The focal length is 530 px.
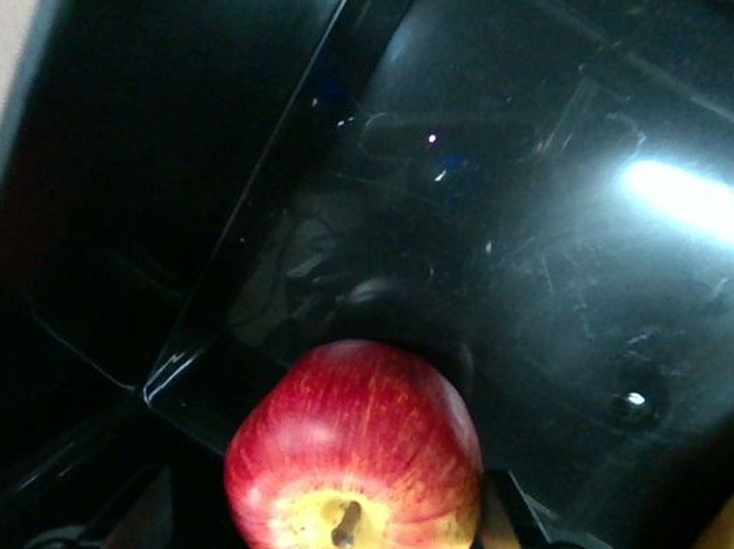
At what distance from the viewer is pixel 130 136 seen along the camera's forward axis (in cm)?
10.7

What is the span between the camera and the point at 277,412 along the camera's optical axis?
5.42 inches

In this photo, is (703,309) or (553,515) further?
(553,515)

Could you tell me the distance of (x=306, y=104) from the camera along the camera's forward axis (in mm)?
171

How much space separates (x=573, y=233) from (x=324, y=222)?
81 millimetres

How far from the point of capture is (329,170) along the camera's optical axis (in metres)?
0.176

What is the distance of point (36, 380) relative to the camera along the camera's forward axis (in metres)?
0.131

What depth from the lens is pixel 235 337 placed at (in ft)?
0.643

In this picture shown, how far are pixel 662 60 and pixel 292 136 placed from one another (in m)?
0.111

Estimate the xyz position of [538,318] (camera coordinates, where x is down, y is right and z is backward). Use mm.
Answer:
(15, 57, -177)

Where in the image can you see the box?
[560,252]

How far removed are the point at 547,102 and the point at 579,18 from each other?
0.024m

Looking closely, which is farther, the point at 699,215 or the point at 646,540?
the point at 646,540

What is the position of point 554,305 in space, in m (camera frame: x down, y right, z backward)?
(0.010, 0.062, -0.175)

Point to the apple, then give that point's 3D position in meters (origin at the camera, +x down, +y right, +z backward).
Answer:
(355, 474), at (0.048, -0.003, -0.125)

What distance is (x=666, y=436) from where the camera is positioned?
17.9cm

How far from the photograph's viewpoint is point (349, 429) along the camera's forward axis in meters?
0.129

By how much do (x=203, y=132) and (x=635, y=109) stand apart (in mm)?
122

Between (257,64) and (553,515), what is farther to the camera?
(553,515)
